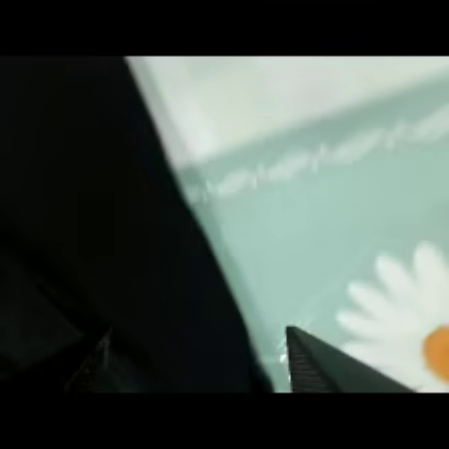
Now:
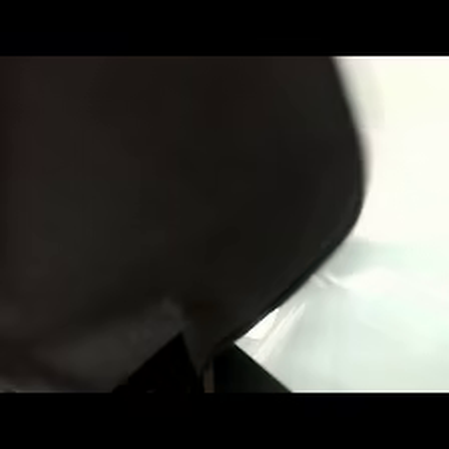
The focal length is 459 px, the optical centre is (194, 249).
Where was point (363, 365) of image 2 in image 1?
[267, 266]
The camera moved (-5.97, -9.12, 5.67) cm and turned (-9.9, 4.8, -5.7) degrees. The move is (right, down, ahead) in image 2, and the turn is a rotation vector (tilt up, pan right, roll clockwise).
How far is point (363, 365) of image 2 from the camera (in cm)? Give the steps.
Match in image 1: (267, 266)
Lens distortion: small
Corrected for the turn = (267, 266) rotated by (9.9, -4.8, 5.7) degrees = (230, 192)
Parallax in y = 192 − 365 = -173 px
Pixels from centre = 192 − 249 = -57 px
Depth = (focal length × move down − pixels from centre × move ahead) / parallax = (459 × (-9.12) − (-57) × 5.67) / (-173) = (-4186.08 − (-323.19)) / (-173) = -3862.89 / (-173) = 22.3 cm
